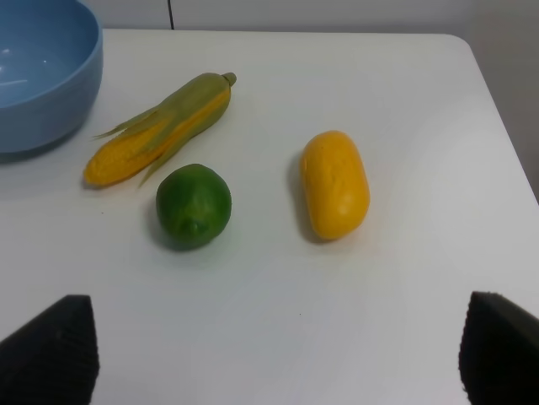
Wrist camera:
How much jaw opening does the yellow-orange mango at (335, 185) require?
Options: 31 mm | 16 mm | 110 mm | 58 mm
58 mm
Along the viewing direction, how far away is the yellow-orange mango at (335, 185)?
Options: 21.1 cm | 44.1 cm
44.1 cm
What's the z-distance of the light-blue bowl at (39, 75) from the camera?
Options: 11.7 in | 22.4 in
22.4 in
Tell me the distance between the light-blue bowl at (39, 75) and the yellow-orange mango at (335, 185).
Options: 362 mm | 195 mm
362 mm
